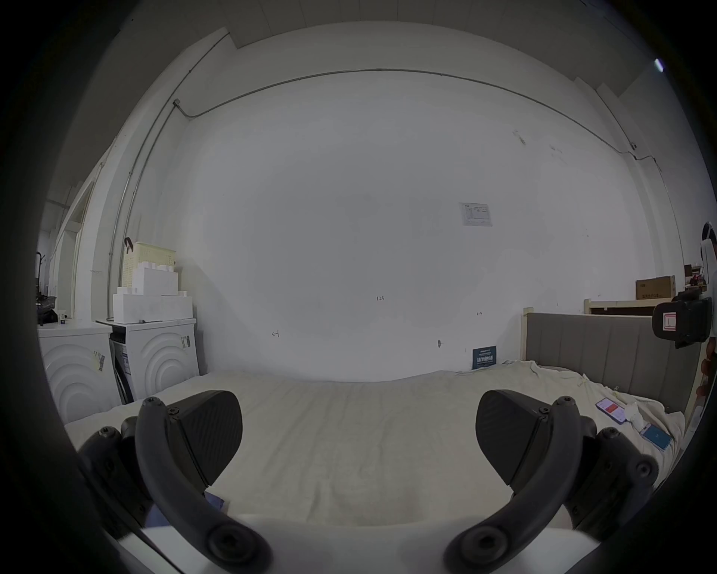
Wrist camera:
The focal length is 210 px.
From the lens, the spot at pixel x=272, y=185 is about 130 cm away.
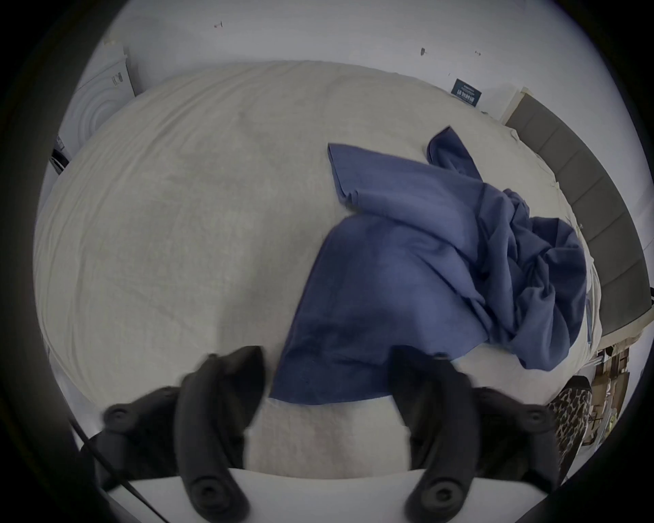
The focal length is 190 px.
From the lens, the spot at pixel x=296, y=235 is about 14 cm away.
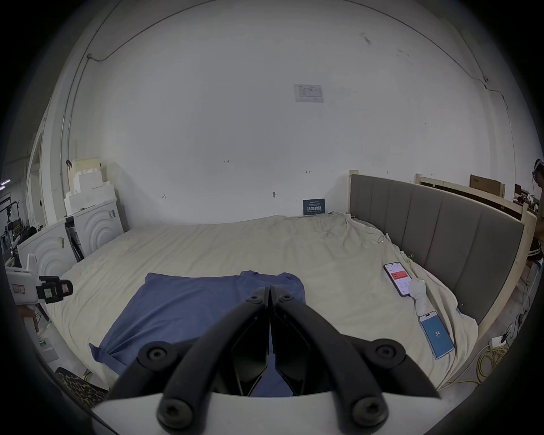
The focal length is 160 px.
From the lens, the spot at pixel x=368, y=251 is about 60 cm away.
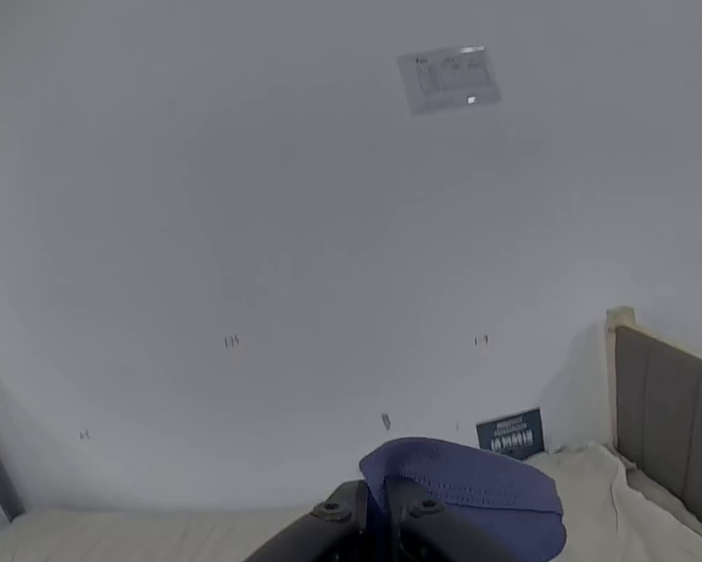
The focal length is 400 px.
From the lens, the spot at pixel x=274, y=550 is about 7 cm away.
